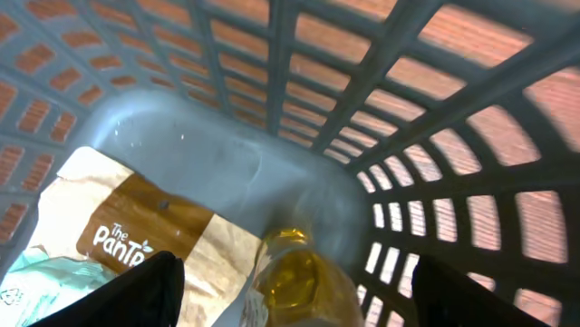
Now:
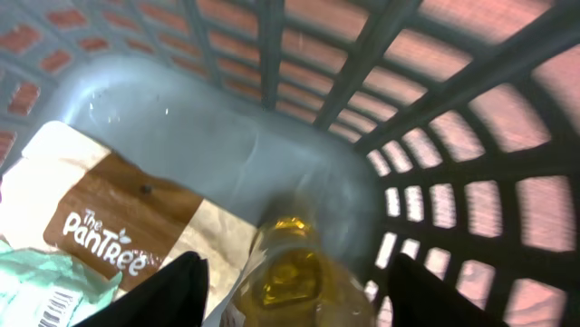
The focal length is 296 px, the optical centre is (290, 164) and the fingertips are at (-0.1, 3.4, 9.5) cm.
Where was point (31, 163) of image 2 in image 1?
[65, 182]
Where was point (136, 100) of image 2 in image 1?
[155, 126]
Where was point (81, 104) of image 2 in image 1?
[108, 131]
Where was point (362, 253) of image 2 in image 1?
[353, 260]
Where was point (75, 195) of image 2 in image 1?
[104, 210]
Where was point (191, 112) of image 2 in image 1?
[204, 137]
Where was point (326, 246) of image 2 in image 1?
[323, 252]
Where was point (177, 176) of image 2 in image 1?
[190, 193]
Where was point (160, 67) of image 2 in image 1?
[178, 98]
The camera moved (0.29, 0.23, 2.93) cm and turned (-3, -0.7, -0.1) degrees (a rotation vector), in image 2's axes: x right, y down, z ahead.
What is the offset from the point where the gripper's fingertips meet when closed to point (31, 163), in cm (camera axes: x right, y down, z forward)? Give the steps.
Same point in image 1: (65, 182)
Lens distortion: small
With the camera's turn undone = (65, 182) rotated by (3, 0.7, 0.1) degrees = (71, 166)
Parallax in x = 71 - 31 = 40 px
Pixels from centre = 71 - 290 = -219 px
Depth = (focal length * move right - pixels from centre * move ahead) / parallax = (296 * 0.29 - (-219) * 2.93) / 40 = (85.84 - (-641.67)) / 40 = 727.51 / 40 = 18.2 cm
Right of the camera ~ -16.2 cm
Down from the camera ~ -0.1 cm
Offset = (right, down, depth) - fingertips = (-16.2, -0.1, 18.2) - (-0.1, 3.4, 9.5) = (-16.1, -3.5, 8.7) cm
If I closed now, would that point be between the fingertips? no
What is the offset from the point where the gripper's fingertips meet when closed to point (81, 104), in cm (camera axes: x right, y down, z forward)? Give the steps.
Same point in image 1: (108, 131)
Lens distortion: small
With the camera's turn undone = (108, 131) rotated by (3, 0.7, 0.1) degrees = (112, 115)
Parallax in x = 112 - 81 = 31 px
Pixels from centre = 112 - 290 = -178 px
Depth = (focal length * move right - pixels from centre * move ahead) / parallax = (296 * 0.29 - (-178) * 2.93) / 31 = (85.84 - (-521.54)) / 31 = 607.38 / 31 = 19.6 cm
Right of the camera ~ -14.1 cm
Down from the camera ~ -4.0 cm
Offset = (right, down, depth) - fingertips = (-14.1, -4.0, 19.6) - (-0.1, 3.4, 9.5) = (-14.0, -7.4, 10.1) cm
If I closed now, would that point be between the fingertips? no
